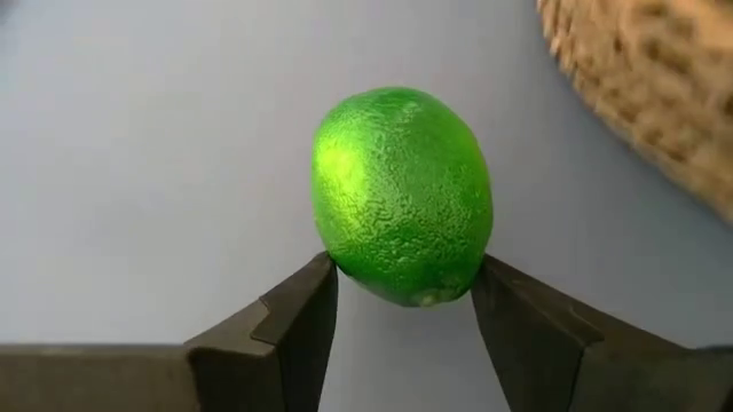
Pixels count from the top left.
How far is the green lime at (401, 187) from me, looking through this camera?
roughly 0.081 meters
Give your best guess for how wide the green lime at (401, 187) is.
roughly 0.044 meters
